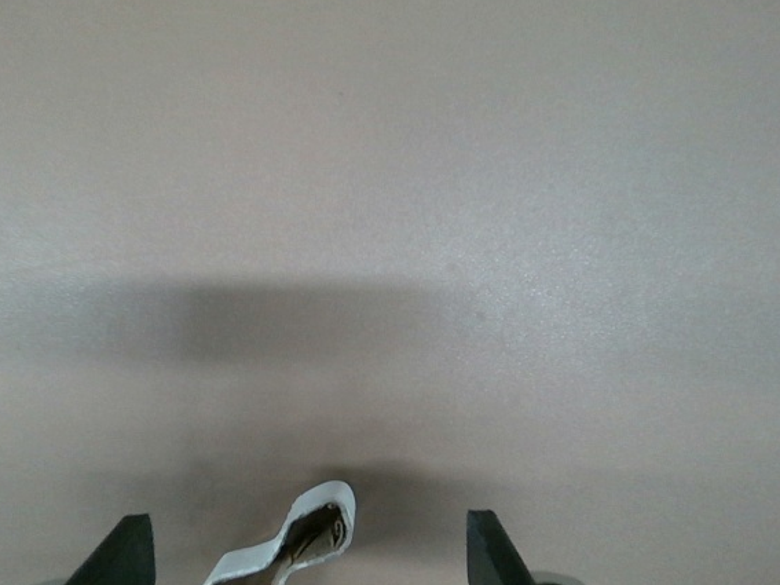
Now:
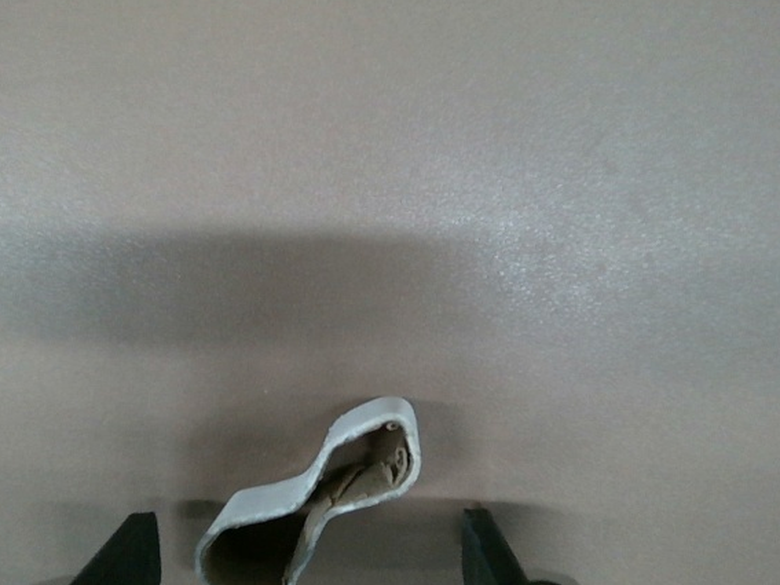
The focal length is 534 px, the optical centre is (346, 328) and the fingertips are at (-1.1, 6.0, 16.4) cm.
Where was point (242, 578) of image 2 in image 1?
out of view
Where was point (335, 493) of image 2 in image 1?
[295, 554]
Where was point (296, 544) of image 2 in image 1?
out of view
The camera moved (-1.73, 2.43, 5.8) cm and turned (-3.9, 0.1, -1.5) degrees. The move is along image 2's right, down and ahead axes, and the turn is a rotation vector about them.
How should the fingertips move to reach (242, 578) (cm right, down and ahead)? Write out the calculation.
In image 1: out of view, so can't triangulate
Depth ~ 14.4 cm
Right of the camera = (x - centre x) * depth / focal length = (242 - 346) * 14.4 / 534 = -2.8 cm
Down from the camera = (y - centre y) * depth / focal length = (578 - 328) * 14.4 / 534 = 6.7 cm
Offset = (right, down, depth) - fingertips = (-2.8, 6.7, 14.4) - (-1.1, 6.0, 16.4) = (-1.7, 0.7, -2.0) cm
Would closing now pinch that exact spot? yes
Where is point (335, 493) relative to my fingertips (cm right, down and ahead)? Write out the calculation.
In image 1: (295, 554)
Lens distortion: small
Corrected for the turn = (295, 554) rotated by (3.9, -0.1, 1.5) degrees = (290, 511)
Shift in x = 290 - 335 = -45 px
Pixels from centre = 290 - 346 = -56 px
Depth = (focal length * move right - pixels from centre * move ahead) / shift = (534 * (-1.73) - (-56) * 5.8) / (-45) = (-923.82 - (-324.8)) / (-45) = -599.02 / (-45) = 13.3 cm
Right of the camera = (x - centre x) * depth / focal length = (335 - 346) * 13.3 / 534 = -0.3 cm
Down from the camera = (y - centre y) * depth / focal length = (493 - 328) * 13.3 / 534 = 4.1 cm
Offset = (right, down, depth) - fingertips = (-0.3, 4.1, 13.3) - (-1.1, 6.0, 16.4) = (0.8, -1.9, -3.1) cm
Would closing now pinch that exact spot? no
